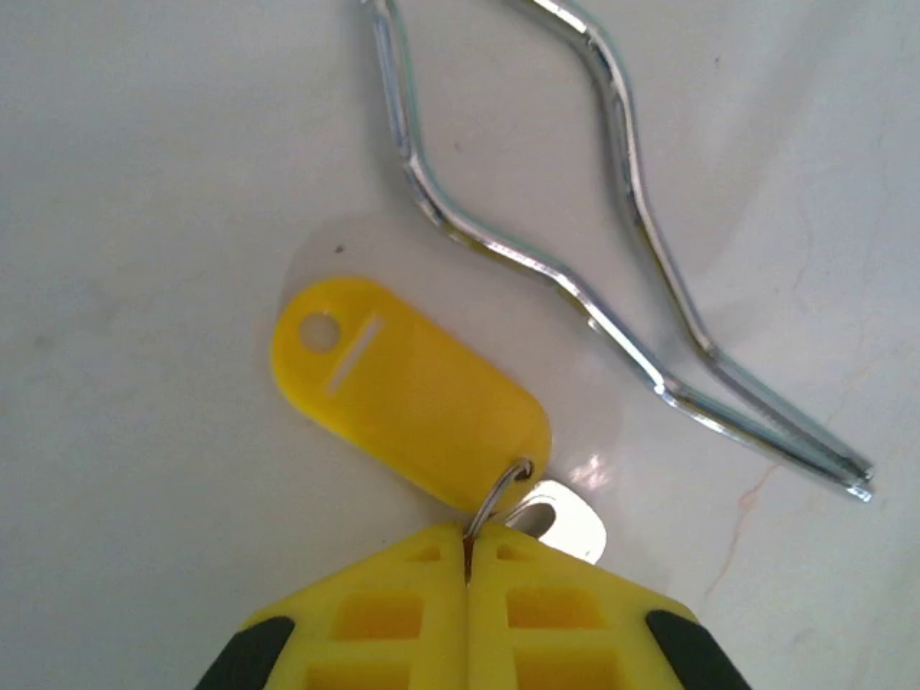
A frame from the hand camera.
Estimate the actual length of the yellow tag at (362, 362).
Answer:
0.049 metres.
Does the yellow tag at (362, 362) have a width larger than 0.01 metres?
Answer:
Yes.
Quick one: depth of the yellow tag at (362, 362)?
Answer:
0.083 metres.
